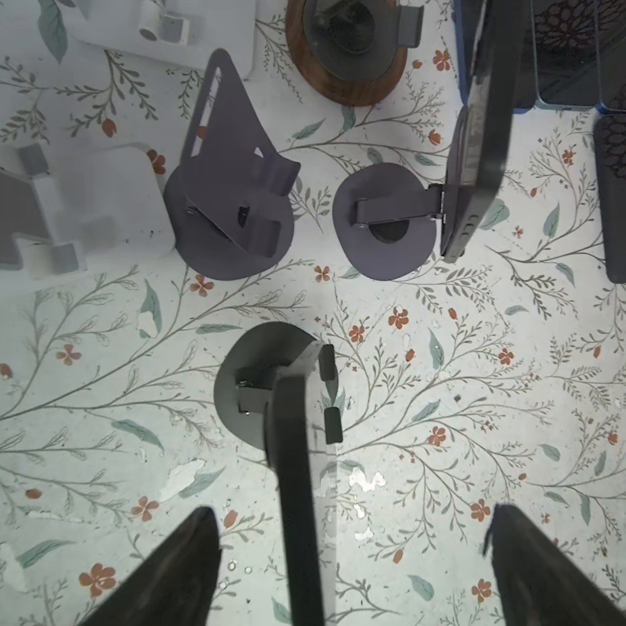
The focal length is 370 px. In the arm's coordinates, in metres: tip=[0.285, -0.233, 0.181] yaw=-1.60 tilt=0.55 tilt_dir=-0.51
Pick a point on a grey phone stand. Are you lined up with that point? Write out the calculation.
Grey phone stand: pixel (231, 179)
Where the gripper would land: (287, 397)
Error right in the image ≈ -0.034 m
Error up in the image ≈ 0.114 m
Image right, in the arm's axes = (cos(yaw), sin(yaw)) = (cos(-1.60), sin(-1.60)) = (-0.029, -1.000)
Image up, in the arm's axes = (-sin(yaw), cos(yaw)) = (1.000, -0.029)
Move = error right × image right + error up × image up = -0.034 × (-0.029, -1.000) + 0.114 × (1.000, -0.029) = (0.115, 0.031) m
New position = tip + move = (0.285, -0.233) + (0.115, 0.031) = (0.400, -0.202) m
Distance to move = √(0.115² + 0.031²) = 0.119 m
Lined up (within 0.02 m)? 0.119 ≥ 0.02, so no
